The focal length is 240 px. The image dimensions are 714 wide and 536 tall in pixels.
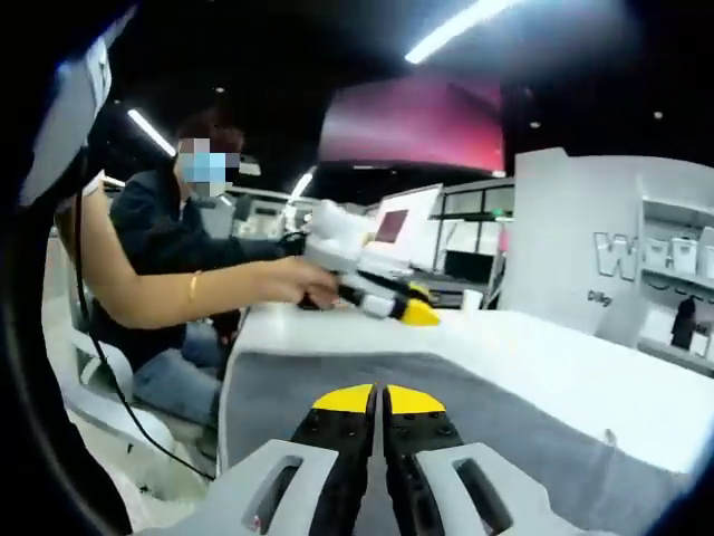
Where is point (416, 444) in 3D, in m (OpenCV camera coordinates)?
(0.015, 0.055, 0.063)

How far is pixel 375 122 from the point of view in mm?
657

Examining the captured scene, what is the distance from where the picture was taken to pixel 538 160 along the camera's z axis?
220.3cm

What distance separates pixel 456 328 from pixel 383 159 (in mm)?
547

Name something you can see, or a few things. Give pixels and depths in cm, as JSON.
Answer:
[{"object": "towel", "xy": [502, 413], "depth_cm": 22.5}]

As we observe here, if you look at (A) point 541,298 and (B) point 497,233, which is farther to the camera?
(B) point 497,233

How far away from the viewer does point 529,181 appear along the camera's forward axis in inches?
92.51

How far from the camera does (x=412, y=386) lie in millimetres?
284

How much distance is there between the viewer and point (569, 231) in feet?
6.425

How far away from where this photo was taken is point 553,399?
0.245 metres

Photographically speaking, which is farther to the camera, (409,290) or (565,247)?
(565,247)

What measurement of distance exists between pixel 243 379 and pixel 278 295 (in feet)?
0.386

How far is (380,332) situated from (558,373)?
405 millimetres

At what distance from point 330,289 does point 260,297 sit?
96 millimetres

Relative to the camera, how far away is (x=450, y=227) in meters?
4.381

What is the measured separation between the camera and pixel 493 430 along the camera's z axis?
190 millimetres

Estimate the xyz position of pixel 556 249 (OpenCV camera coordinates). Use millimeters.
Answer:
(2159, -347, 2106)

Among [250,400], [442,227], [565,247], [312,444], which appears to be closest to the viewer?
[312,444]
